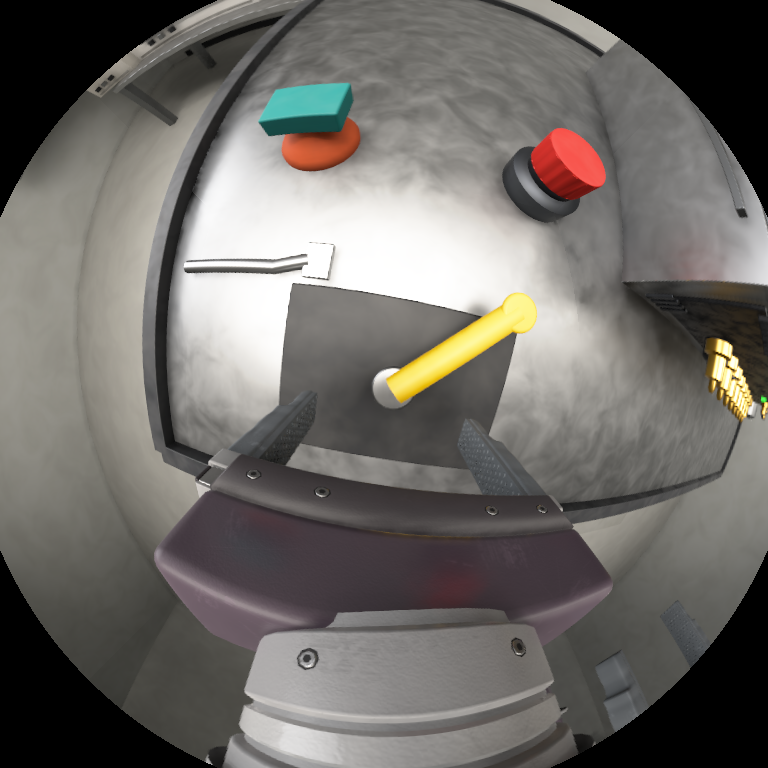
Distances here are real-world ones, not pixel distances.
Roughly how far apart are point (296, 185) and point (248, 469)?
313 millimetres

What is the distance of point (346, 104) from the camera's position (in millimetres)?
136

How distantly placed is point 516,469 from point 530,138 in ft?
1.391

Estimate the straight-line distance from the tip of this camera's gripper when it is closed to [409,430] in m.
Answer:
0.067

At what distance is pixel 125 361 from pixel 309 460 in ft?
5.677

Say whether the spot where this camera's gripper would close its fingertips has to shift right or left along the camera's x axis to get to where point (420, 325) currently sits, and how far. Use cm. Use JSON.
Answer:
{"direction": "right", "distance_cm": 2.8}

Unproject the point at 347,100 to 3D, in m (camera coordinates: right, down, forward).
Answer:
(-0.036, -0.282, 0.133)

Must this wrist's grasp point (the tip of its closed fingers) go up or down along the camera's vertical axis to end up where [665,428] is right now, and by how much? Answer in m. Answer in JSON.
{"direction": "down", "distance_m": 0.074}

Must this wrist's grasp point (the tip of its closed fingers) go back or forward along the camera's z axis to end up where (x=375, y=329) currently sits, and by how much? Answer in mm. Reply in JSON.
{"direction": "forward", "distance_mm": 36}

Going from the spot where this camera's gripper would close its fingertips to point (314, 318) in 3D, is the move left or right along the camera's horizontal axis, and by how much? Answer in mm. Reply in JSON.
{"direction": "left", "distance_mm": 67}

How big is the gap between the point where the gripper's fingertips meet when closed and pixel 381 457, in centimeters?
8.4

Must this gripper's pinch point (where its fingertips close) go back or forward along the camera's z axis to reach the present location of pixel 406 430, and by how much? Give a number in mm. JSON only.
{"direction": "forward", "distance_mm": 61}

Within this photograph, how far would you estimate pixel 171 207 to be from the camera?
19.6cm

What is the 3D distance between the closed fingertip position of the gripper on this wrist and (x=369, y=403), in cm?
5.7

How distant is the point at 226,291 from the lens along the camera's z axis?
25.6 cm

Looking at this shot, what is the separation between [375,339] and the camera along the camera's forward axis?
22.2 cm

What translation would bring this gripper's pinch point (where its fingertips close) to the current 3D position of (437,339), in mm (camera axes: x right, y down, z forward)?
(44, -67, 38)

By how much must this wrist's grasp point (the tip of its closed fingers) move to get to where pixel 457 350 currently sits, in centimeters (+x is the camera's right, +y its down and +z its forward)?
(5.4, -5.4, 1.1)

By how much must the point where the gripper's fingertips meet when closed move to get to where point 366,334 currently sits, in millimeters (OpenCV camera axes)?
(-20, -71, 37)

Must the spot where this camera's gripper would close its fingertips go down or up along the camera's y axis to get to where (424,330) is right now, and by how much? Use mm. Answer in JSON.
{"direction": "up", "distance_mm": 75}
